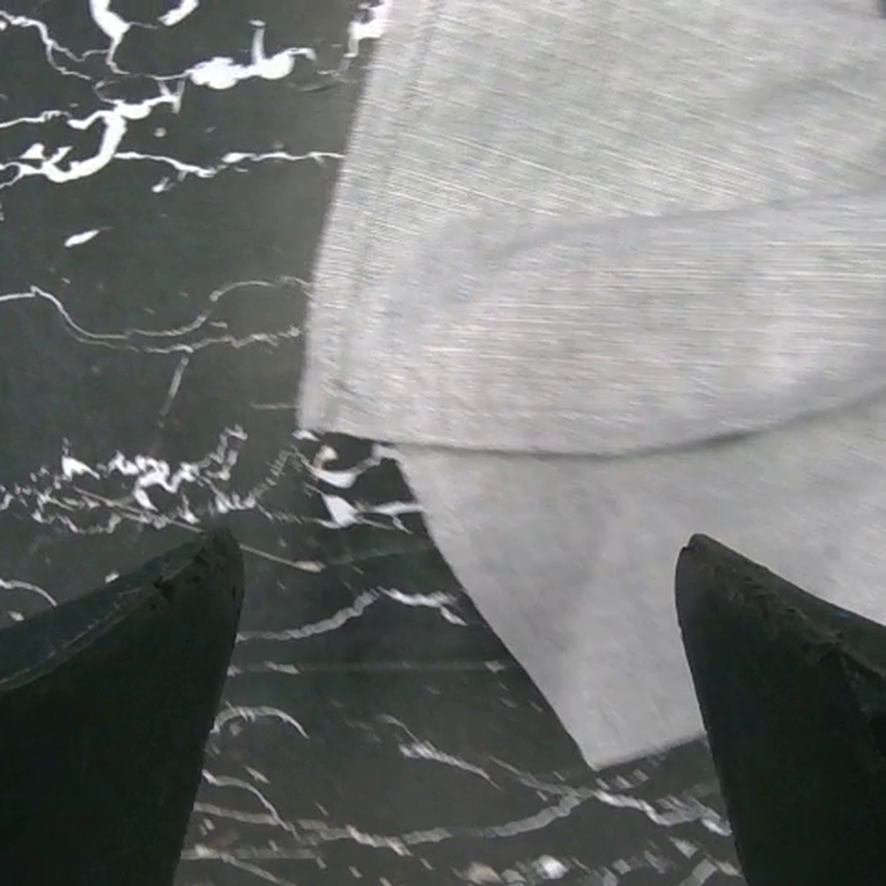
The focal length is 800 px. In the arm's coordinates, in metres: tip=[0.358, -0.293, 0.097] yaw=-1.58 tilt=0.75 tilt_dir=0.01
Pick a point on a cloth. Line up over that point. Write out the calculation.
Cloth: at (790, 277)
Spot straight below the gripper: (466, 474)
Error right in the picture ≈ 0.089 m
Error up in the picture ≈ 0.056 m
Picture right, in the arm's axes = (cos(yaw), sin(yaw)) = (cos(-1.58), sin(-1.58)) = (-0.009, -1.000)
Picture up, in the arm's axes = (-sin(yaw), cos(yaw)) = (1.000, -0.009)
Move = error right · picture right + error up · picture up = 0.089 · (-0.009, -1.000) + 0.056 · (1.000, -0.009) = (0.055, -0.090) m
New position = tip + move = (0.358, -0.293) + (0.055, -0.090) = (0.413, -0.383) m
Distance to move = √(0.055² + (-0.090)²) = 0.105 m
Lined up before the move (within 0.02 m)? 0.105 ≥ 0.02, so no
